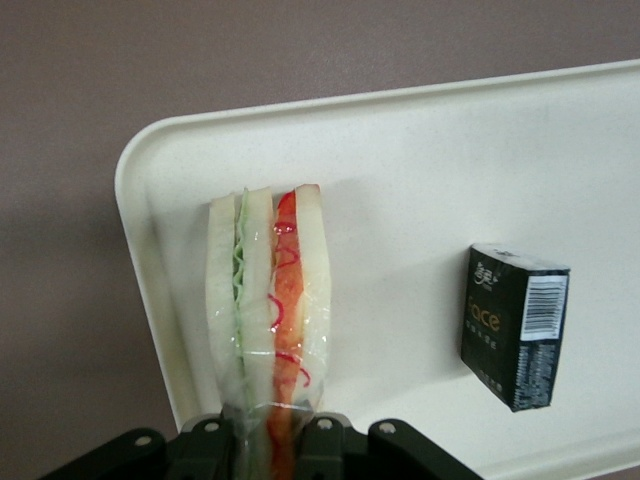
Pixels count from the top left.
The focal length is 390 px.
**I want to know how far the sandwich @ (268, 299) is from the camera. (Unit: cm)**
Around 13.4 cm

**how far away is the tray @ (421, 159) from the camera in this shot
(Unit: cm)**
Around 21.3 cm

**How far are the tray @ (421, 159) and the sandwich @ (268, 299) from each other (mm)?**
Around 126 mm

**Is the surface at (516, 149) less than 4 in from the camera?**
Nope

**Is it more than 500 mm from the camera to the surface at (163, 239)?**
Nope

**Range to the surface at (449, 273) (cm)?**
Around 22.9 cm

